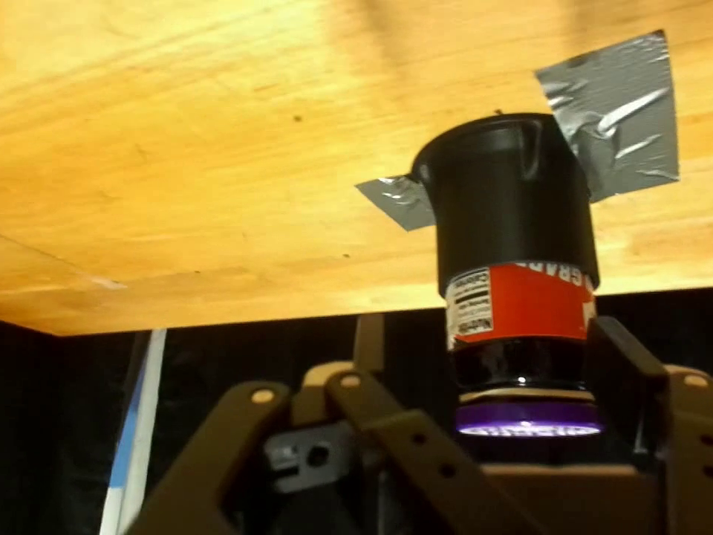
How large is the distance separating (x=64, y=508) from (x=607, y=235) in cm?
93.7

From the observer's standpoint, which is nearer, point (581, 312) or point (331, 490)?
point (331, 490)

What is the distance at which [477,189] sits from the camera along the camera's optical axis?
0.259m

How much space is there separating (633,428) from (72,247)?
1.408 ft

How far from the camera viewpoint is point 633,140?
0.874 feet

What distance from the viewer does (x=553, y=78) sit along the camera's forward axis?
0.227 m

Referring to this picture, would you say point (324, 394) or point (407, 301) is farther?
point (407, 301)

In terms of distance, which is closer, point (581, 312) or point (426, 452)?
point (426, 452)

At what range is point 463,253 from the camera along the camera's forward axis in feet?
0.839

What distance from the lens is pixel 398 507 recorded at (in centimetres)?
9.9

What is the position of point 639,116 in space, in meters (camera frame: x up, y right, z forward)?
(0.071, 0.132, 0.248)

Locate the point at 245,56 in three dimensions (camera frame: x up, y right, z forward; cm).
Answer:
(8.5, -4.4, 22.3)

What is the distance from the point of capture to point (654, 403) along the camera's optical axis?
0.124 meters

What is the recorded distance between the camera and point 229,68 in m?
0.230

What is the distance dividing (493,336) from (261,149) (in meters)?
0.154

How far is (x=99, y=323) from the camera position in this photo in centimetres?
72.3

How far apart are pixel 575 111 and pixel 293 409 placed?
0.200m

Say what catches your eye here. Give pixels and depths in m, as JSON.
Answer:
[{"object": "thin tan elastic", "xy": [526, 393], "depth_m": 0.224}, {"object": "black holder", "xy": [515, 208], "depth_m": 0.251}, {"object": "bottle", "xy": [541, 298], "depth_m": 0.236}]
